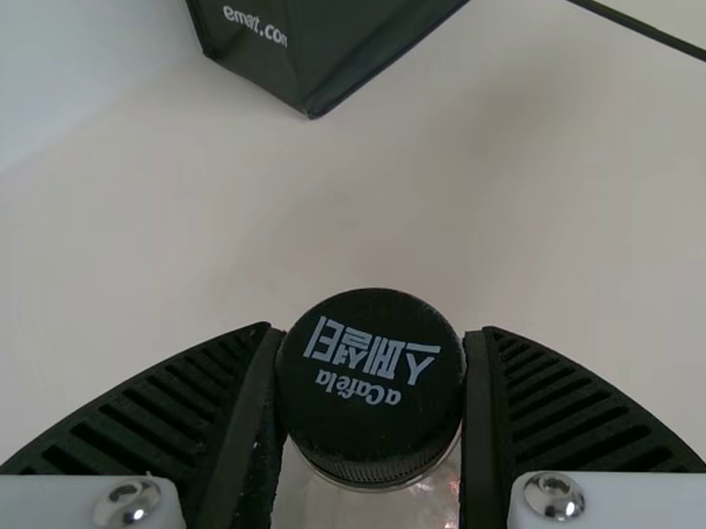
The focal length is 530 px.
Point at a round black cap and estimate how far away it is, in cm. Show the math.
Location: (372, 360)
Endpoints: (370, 289), (370, 487)
Size in pixels = 487 − 289 = 198 px
Physical size ≈ 4.2 cm
Distance from the camera = focal length × physical size ÷ size in pixels = 530 × 4.2 ÷ 198 = 11.2 cm
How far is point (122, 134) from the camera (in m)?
0.408
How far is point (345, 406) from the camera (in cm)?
10.5
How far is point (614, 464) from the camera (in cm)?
8.1
